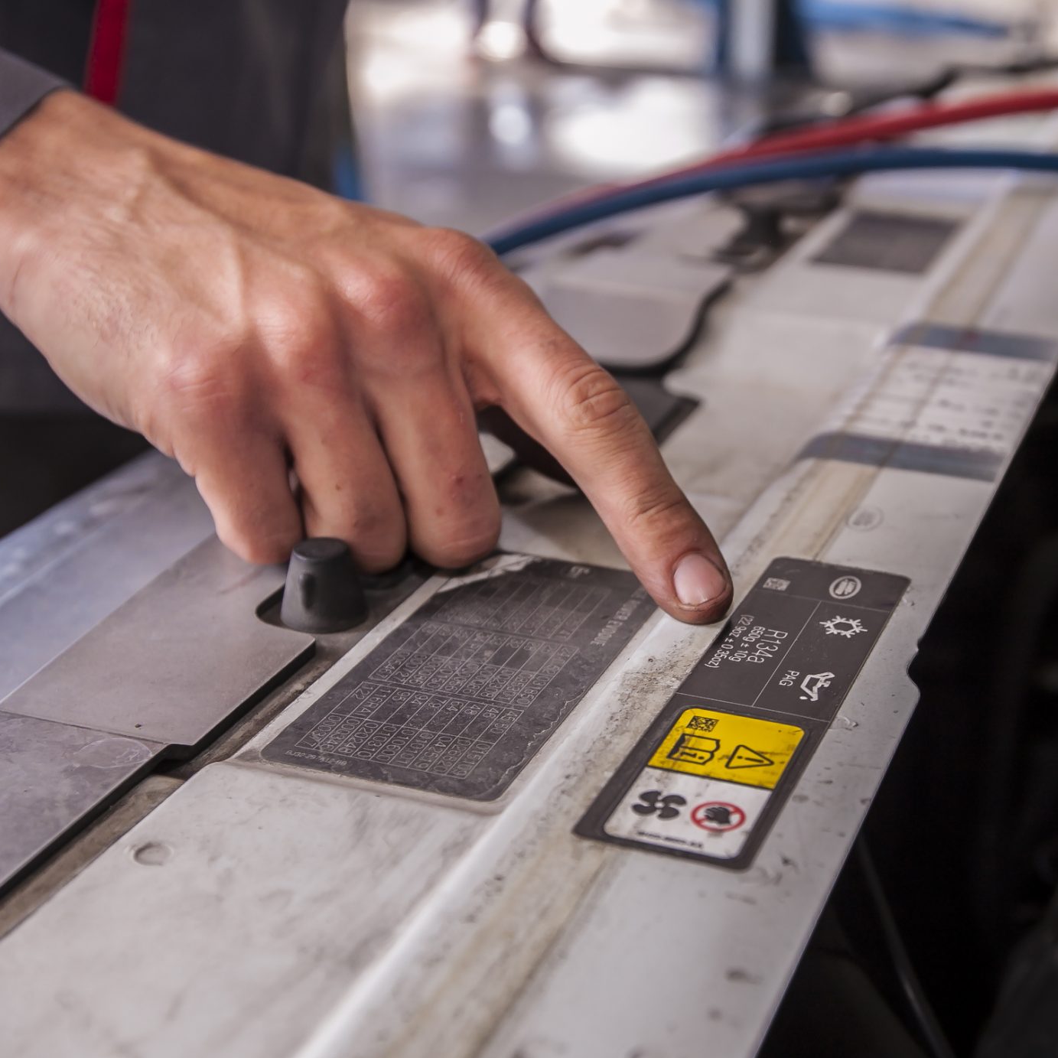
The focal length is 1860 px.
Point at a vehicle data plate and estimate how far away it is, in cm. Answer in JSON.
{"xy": [471, 680], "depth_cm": 37.8}
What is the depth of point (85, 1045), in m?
0.299
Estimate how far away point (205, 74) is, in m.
0.573
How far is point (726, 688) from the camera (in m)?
0.370
